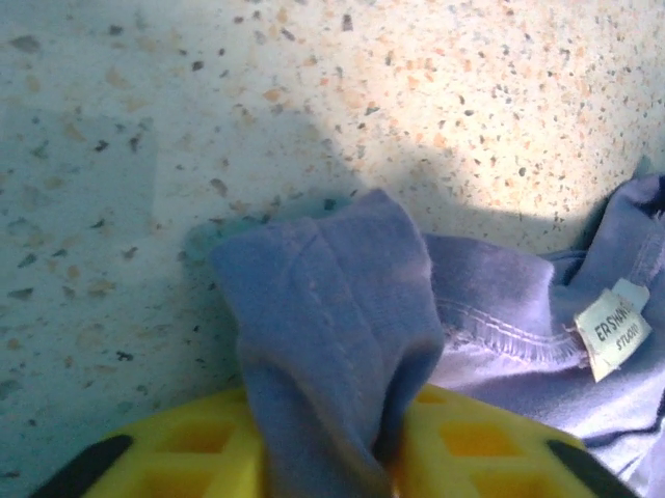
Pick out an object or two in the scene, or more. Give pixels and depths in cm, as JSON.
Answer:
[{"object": "small pale label", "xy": [613, 330], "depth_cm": 14.6}]

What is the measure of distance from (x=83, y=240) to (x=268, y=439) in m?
0.046

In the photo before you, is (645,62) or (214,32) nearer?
(214,32)

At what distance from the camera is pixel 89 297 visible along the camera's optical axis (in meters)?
0.069

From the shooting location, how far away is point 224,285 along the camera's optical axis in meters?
0.073

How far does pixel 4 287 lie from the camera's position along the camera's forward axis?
0.063m

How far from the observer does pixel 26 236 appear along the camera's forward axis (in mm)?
63

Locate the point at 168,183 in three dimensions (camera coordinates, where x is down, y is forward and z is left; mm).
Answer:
(-12, 74, 30)

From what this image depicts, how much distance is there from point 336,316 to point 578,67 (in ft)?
0.432

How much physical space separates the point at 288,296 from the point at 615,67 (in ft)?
0.530

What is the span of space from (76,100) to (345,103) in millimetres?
52

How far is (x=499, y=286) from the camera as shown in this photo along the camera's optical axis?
120mm

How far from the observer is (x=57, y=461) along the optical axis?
0.070 metres

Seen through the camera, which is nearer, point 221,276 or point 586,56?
point 221,276

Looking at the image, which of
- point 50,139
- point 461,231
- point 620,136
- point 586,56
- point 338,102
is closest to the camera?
point 50,139

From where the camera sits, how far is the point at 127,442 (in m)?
0.063

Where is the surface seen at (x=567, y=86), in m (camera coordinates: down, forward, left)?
(-0.056, 0.138, -0.081)

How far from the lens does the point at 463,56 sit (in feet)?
0.358
